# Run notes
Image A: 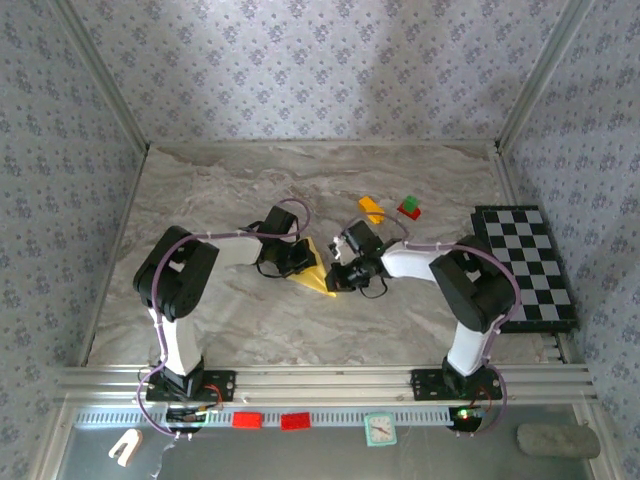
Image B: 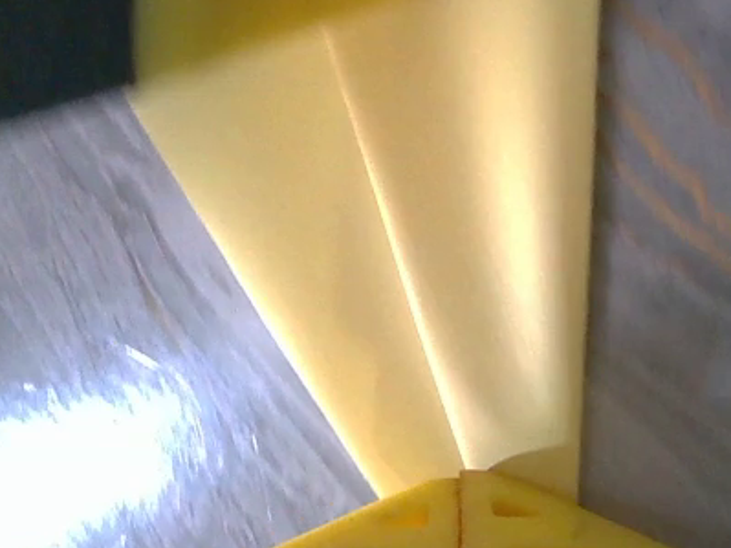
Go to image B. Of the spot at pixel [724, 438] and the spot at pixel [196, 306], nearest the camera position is the spot at pixel [724, 438].
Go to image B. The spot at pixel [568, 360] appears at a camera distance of 7.9 cm.
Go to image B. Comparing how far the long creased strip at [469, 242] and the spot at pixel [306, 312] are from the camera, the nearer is the long creased strip at [469, 242].
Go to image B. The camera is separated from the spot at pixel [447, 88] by 8.0 cm.
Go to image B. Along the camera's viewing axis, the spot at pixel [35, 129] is 16.1 cm out.
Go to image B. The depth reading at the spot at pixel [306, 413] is 11.7 cm.
